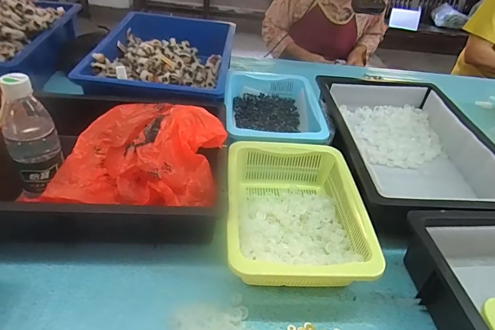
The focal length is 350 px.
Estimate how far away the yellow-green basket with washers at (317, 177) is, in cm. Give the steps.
Edge pixels: (226, 256), (384, 256)
Real size ≈ 25.3 cm
Size in the image = 384 − 226 = 158 px
Depth = focal length × real size / size in the image = 350 × 25.3 / 158 = 56.0 cm
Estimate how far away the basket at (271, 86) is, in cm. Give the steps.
Edge pixels: (224, 105), (321, 108)
Real size ≈ 22.0 cm
Size in the image = √((321 − 224)² + (108 − 105)²) = 97 px
Depth = focal length × real size / size in the image = 350 × 22.0 / 97 = 79.4 cm
